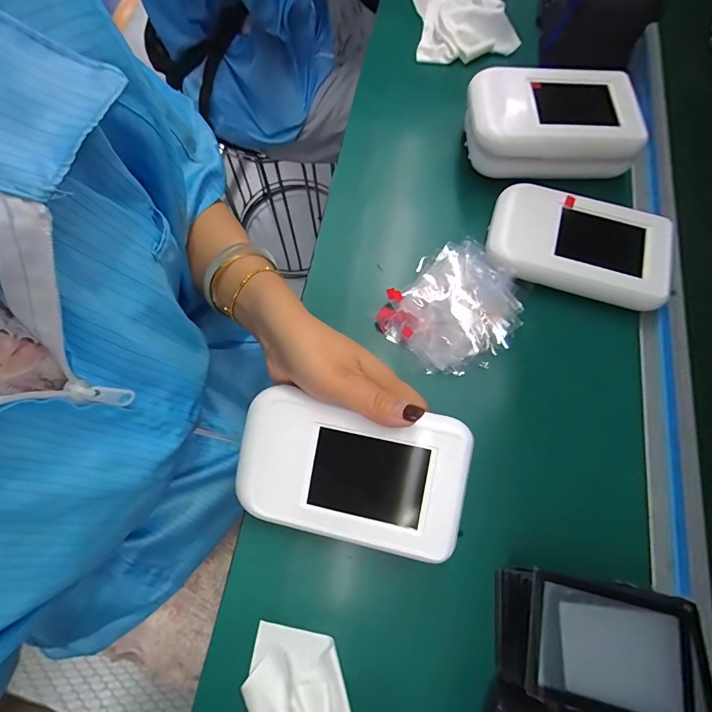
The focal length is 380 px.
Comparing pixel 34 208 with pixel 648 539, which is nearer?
pixel 34 208

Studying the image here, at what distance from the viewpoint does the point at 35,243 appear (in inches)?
5.70

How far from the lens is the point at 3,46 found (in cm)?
14.2

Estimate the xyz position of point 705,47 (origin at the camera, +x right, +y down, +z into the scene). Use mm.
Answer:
(406, -358, 438)

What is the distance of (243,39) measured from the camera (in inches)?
22.81

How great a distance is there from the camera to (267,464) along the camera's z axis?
0.258 m

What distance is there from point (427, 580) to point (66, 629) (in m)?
0.309

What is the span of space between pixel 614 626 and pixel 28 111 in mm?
367

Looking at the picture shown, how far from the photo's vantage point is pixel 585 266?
32.2cm

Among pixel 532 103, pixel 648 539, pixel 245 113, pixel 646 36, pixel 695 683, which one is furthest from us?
pixel 245 113

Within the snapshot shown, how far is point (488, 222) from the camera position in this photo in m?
0.361

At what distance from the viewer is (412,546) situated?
242mm

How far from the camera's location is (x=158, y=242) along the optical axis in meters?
0.234

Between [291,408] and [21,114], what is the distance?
19.0cm

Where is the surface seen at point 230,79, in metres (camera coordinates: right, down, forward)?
(-0.204, -0.450, 0.613)

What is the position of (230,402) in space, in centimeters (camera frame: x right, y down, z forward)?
(-12.6, 4.7, 37.9)

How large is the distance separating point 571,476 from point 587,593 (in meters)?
0.130

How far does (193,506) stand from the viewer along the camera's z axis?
14.17 inches

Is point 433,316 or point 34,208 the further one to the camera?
point 433,316

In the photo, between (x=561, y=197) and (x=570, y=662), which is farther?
(x=561, y=197)

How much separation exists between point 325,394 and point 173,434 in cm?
10.7

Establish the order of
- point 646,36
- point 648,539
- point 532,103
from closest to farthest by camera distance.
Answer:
point 648,539 < point 532,103 < point 646,36

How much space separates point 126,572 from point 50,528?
0.183 m
